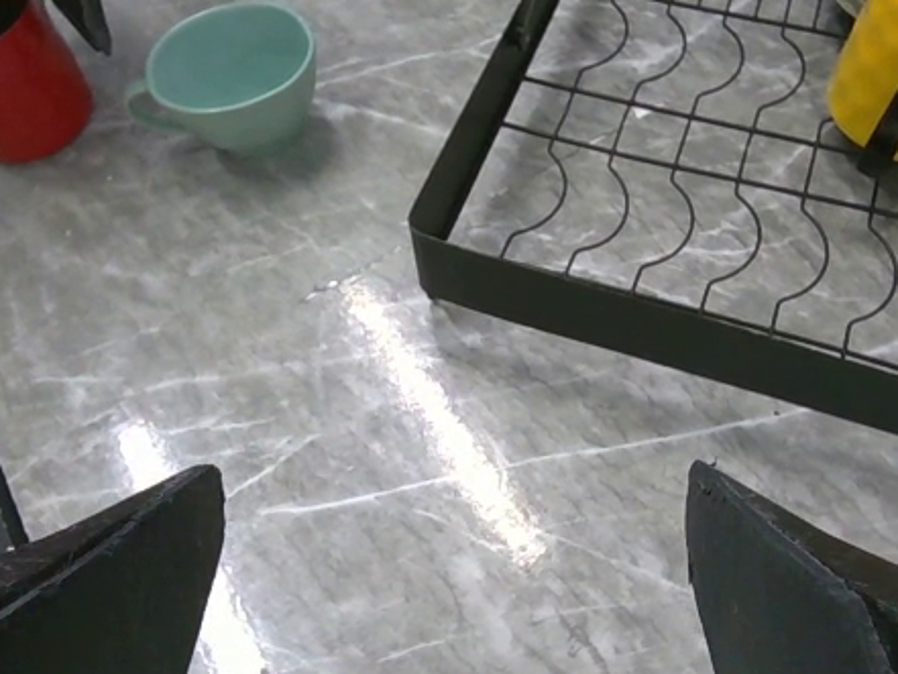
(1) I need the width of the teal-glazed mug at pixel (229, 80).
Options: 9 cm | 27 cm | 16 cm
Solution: 9 cm
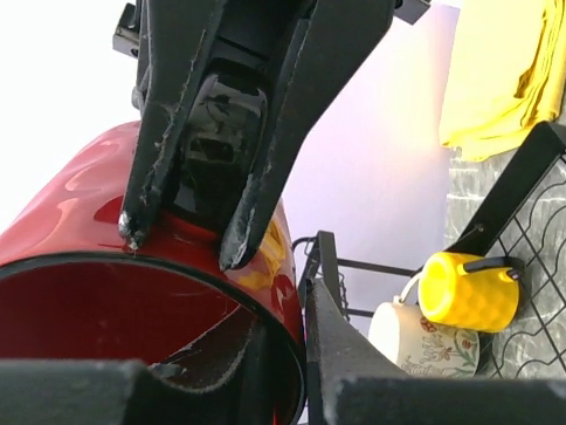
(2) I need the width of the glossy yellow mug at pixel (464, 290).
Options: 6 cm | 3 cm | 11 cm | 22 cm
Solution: 11 cm
